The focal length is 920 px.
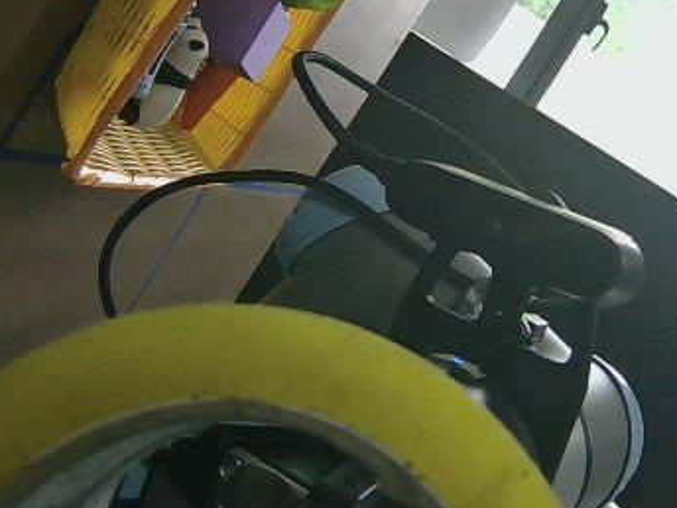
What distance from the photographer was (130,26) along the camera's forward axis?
0.611 m

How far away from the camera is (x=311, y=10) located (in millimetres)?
839

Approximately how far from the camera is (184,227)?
1052 millimetres

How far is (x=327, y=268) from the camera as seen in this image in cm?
44.6

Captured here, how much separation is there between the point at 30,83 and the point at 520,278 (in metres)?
0.438

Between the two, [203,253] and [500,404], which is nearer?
[500,404]

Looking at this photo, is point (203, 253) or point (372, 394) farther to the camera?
point (203, 253)

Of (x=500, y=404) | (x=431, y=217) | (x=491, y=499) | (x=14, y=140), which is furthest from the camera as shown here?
(x=14, y=140)

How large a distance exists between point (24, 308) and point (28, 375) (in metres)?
0.725

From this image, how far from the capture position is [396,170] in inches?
13.34

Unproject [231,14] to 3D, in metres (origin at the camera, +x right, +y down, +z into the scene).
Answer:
(-0.084, -0.187, 0.717)

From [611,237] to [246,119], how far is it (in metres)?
0.627

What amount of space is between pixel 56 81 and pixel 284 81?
26.8 centimetres

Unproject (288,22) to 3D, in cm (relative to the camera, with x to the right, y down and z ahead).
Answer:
(-4.2, -19.4, 76.8)

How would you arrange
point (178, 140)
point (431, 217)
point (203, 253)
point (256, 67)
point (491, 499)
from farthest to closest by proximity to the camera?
point (203, 253) → point (178, 140) → point (256, 67) → point (431, 217) → point (491, 499)

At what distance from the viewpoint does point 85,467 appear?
0.149 meters

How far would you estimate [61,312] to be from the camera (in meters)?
0.910

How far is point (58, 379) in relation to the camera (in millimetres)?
147

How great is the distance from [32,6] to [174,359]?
19.50 inches

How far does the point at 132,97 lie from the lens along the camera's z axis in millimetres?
645

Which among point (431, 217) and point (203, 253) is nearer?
point (431, 217)

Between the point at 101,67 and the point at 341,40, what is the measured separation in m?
0.558

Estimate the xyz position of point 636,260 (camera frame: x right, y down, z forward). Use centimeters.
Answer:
(9.3, 0.3, 28.0)
